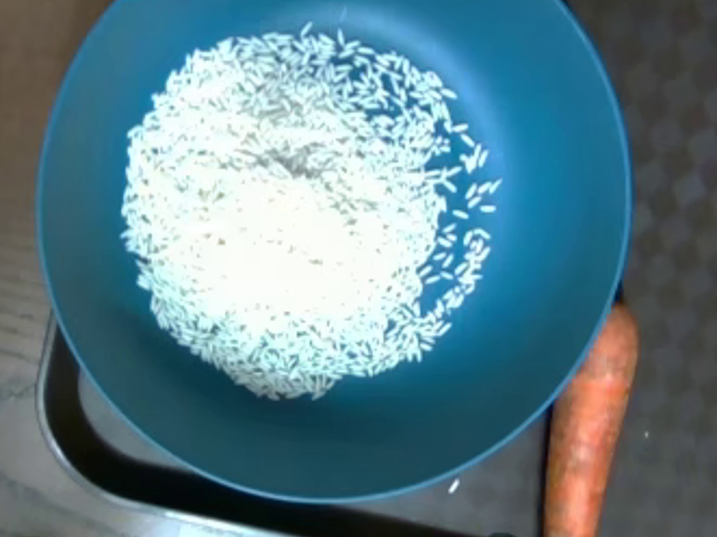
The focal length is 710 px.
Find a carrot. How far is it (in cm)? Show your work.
Position in the image: (590, 410)
Endpoints: (550, 431), (613, 446)
Span in pixels = √((613 − 550)² + (446 − 431)²) = 65 px
True span ≈ 2.5 cm
Distance from the camera = focal length × true span ÷ span in pixels = 710 × 2.5 ÷ 65 = 27.3 cm
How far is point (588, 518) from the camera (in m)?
0.291
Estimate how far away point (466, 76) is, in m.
0.270
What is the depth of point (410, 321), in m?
0.293
